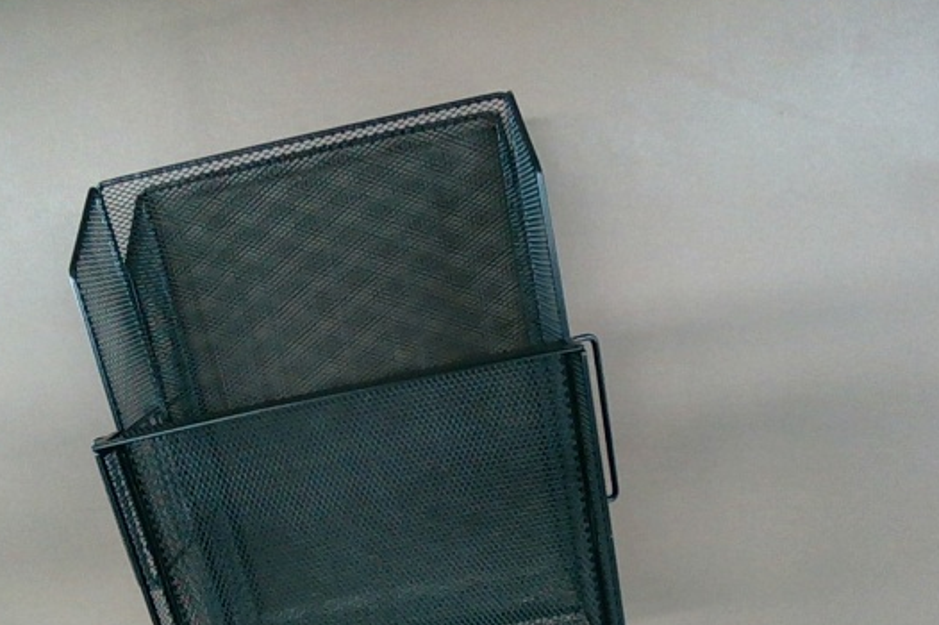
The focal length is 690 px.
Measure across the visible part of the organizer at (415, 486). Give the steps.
Actual span ≈ 25.2 cm
Edges: (106, 482), (591, 392)
Apparent span = √((591 − 106)² + (482 − 392)²) = 493 px
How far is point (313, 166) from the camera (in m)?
0.456
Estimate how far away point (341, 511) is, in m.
0.505
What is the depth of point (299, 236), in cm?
46.6
